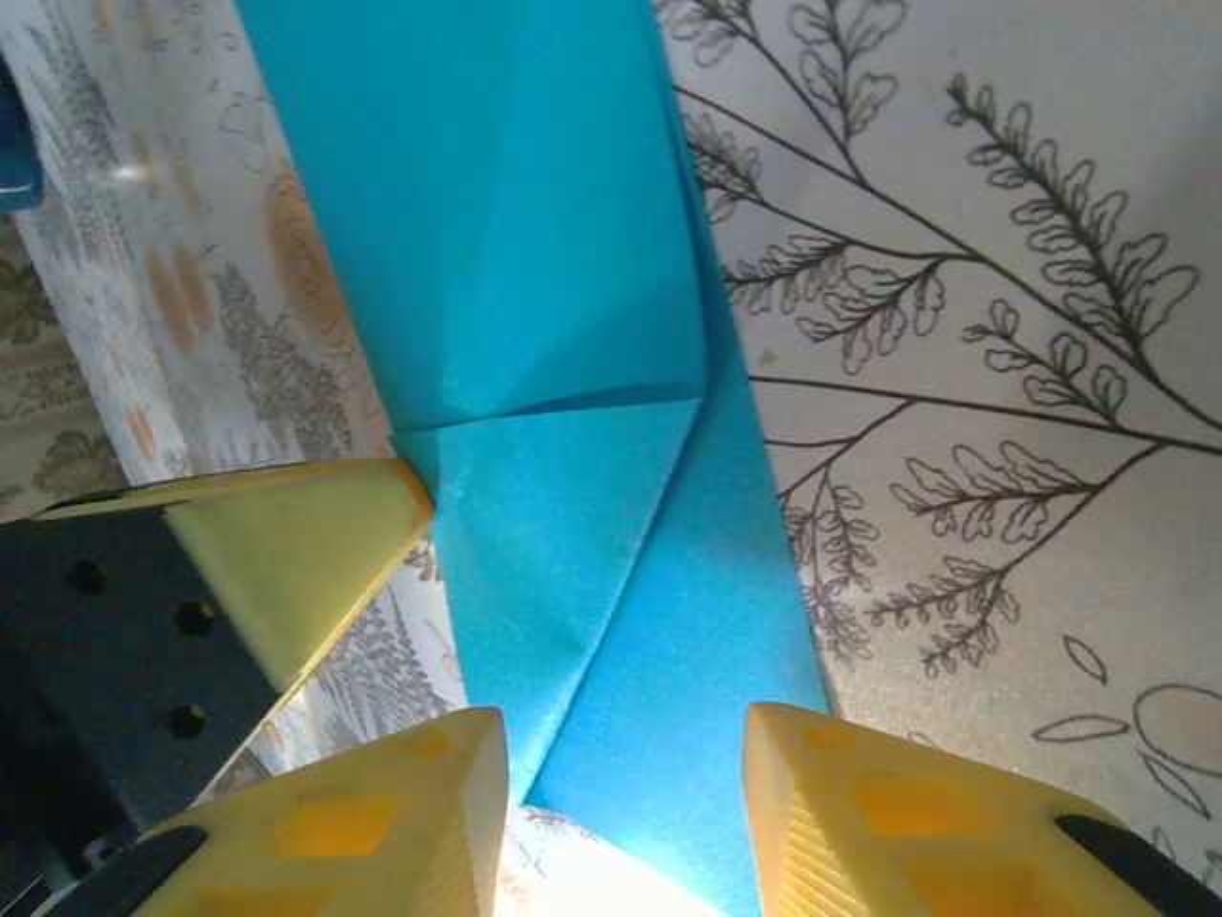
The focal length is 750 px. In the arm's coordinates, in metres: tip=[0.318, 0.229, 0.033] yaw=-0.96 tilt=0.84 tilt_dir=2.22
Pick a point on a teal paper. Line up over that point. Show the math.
Teal paper: pixel (489, 151)
Going straight down, the gripper lands at: (735, 662)
Gap right in the image ≈ -0.047 m
Gap up in the image ≈ 0.065 m
Image right, in the arm's axes = (cos(yaw), sin(yaw)) = (cos(-0.96), sin(-0.96)) = (0.574, -0.819)
Image up, in the arm's axes = (-sin(yaw), cos(yaw)) = (0.819, 0.574)
Move = gap right × image right + gap up × image up = -0.047 × (0.574, -0.819) + 0.065 × (0.819, 0.574) = (0.026, 0.076) m
New position = tip + move = (0.318, 0.229) + (0.026, 0.076) = (0.344, 0.305) m
Length of the move = √(0.026² + 0.076²) = 0.080 m
Lined up before moving (within 0.02 m)? 0.080 ≥ 0.02, so no
